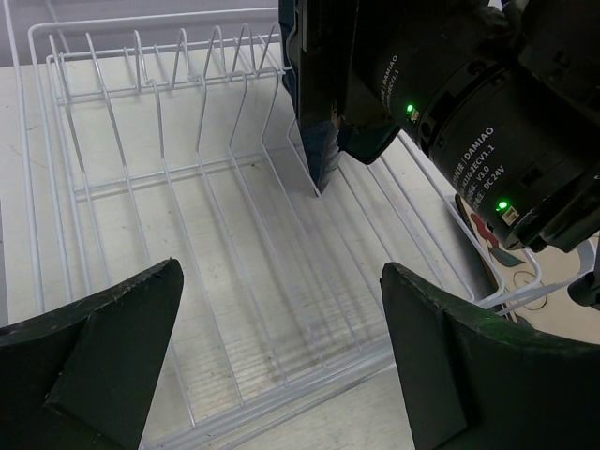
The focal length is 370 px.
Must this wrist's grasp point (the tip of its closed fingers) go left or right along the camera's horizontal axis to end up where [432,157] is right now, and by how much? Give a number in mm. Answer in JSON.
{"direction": "right", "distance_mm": 65}

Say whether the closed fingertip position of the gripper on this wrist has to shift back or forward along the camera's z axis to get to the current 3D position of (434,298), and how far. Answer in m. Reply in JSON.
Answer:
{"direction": "back", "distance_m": 0.049}

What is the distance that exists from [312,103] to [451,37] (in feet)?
0.280

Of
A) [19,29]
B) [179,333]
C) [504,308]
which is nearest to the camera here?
[179,333]

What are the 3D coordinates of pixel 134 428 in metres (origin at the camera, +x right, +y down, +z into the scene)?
(-0.047, 0.060, 0.109)

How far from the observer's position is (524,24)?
11.6 centimetres

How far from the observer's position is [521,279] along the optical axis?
1.075 feet

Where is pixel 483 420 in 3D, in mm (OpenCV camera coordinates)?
(37, 37, 71)

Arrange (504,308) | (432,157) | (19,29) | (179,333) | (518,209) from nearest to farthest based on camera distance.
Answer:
1. (518,209)
2. (432,157)
3. (179,333)
4. (504,308)
5. (19,29)

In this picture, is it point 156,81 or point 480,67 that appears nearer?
point 480,67

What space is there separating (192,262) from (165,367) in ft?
0.260

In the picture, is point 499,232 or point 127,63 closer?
point 499,232

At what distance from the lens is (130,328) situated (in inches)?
4.17

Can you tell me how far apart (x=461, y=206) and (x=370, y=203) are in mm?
86

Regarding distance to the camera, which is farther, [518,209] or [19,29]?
[19,29]

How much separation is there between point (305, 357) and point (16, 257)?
22.3cm

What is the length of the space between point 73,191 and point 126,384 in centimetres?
24.2

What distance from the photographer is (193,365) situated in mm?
254

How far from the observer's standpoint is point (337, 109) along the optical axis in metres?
0.211

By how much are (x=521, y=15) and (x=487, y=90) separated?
0.024 metres

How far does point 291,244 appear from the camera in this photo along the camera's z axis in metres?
0.313

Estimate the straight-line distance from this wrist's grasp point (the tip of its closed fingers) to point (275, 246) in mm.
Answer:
160

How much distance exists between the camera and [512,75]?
0.128m

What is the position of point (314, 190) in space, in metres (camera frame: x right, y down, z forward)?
(0.020, -0.035, 0.344)

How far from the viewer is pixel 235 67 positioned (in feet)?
1.323

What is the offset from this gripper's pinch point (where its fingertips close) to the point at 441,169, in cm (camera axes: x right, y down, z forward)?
(6.8, -4.2, 0.5)

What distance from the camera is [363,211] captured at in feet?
1.124
